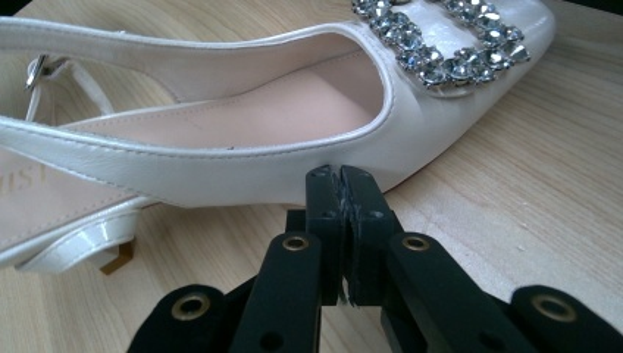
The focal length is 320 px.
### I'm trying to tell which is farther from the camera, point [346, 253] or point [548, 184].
point [548, 184]

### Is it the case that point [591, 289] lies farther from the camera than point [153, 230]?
no

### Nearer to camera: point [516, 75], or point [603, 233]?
point [603, 233]

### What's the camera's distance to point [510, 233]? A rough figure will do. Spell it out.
eleven centimetres

